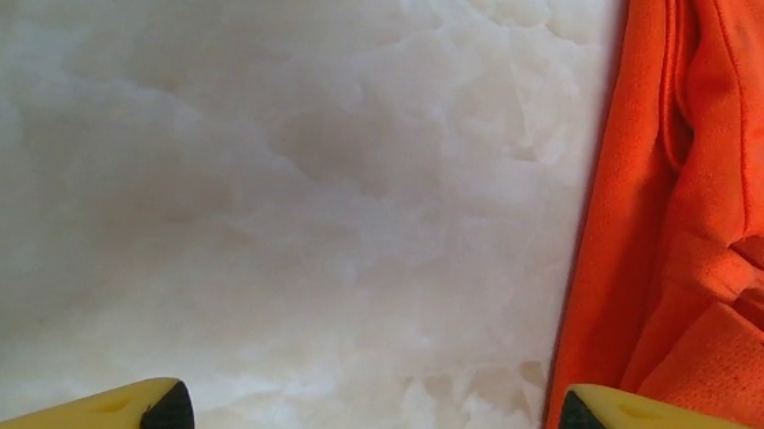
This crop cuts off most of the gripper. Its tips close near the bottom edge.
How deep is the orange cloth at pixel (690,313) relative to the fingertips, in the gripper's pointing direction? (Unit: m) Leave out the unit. 0.070
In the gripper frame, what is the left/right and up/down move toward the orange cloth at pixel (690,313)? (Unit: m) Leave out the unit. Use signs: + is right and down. 0.101, 0.032
